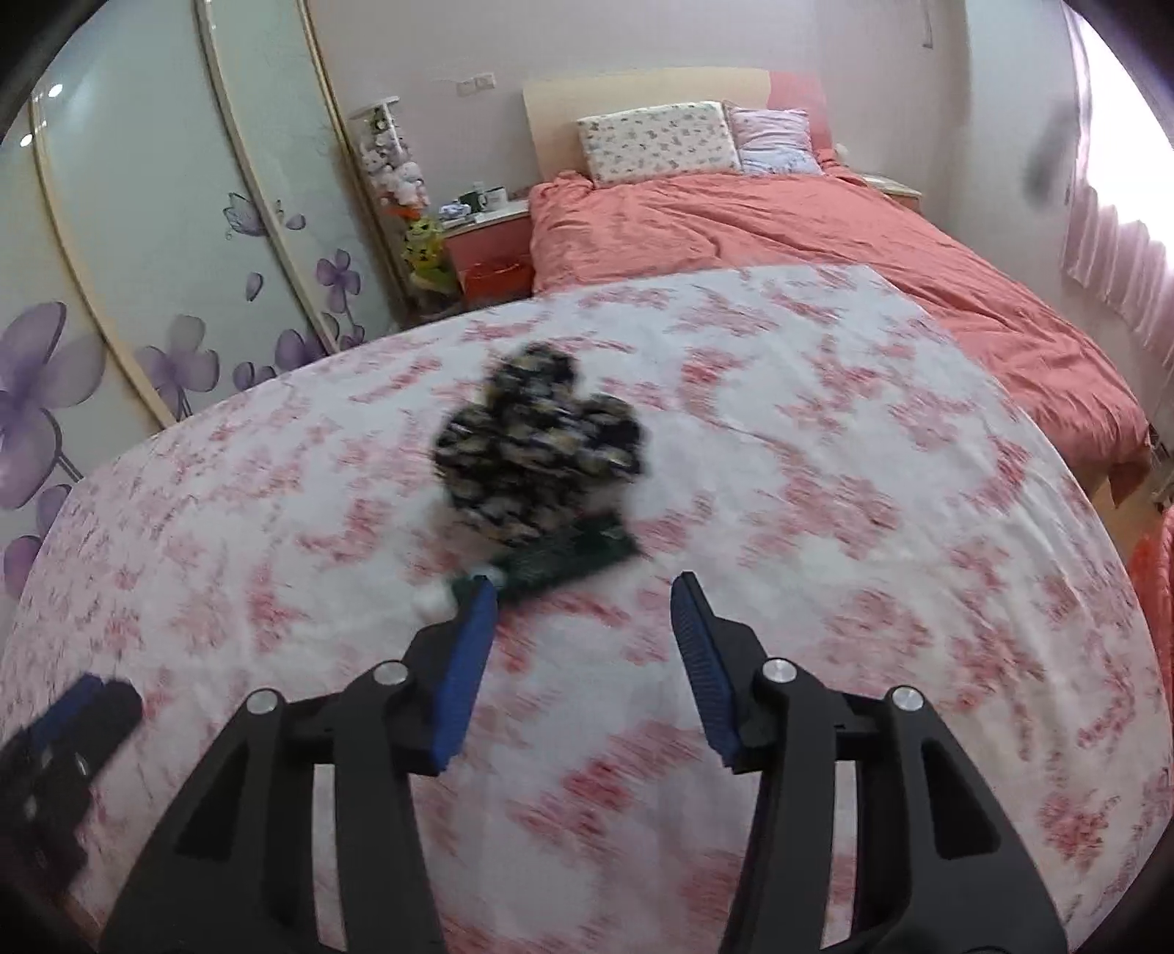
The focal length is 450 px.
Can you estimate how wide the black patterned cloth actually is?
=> 69 millimeters
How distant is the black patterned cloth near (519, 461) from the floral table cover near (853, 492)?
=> 132 millimeters
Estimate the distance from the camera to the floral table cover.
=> 161 millimeters
